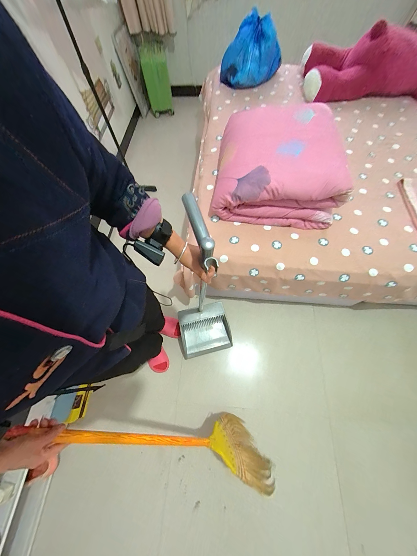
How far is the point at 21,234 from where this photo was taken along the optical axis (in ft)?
0.512

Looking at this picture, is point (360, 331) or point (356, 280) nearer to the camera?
point (356, 280)

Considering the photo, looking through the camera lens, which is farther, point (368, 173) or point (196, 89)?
point (196, 89)

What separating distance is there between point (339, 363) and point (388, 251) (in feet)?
2.060

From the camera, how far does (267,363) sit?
1.112 meters

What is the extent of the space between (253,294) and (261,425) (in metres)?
0.671

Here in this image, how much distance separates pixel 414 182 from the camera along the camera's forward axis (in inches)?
37.24

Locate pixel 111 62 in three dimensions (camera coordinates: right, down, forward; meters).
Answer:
(-0.664, -1.480, 1.336)

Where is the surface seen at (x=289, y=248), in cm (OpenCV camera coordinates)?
(34.5, -12.5, 82.8)

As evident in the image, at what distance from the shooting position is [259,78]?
1147mm

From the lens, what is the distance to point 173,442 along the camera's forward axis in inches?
23.29

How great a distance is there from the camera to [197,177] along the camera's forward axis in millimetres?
1058

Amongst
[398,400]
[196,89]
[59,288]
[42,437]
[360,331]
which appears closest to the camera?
[59,288]

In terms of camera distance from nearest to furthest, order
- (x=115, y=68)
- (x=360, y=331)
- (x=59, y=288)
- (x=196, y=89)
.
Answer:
1. (x=59, y=288)
2. (x=360, y=331)
3. (x=115, y=68)
4. (x=196, y=89)

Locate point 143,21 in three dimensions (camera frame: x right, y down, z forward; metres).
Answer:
(-0.444, -1.766, 1.336)

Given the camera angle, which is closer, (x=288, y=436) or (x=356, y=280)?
(x=356, y=280)

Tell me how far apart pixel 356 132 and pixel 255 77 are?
0.678 meters

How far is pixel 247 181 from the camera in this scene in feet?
2.436

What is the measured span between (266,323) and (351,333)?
1.534ft

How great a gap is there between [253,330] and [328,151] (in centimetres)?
93.6

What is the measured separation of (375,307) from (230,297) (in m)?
0.864

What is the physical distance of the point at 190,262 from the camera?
0.451 metres

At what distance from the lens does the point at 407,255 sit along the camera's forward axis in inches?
31.70
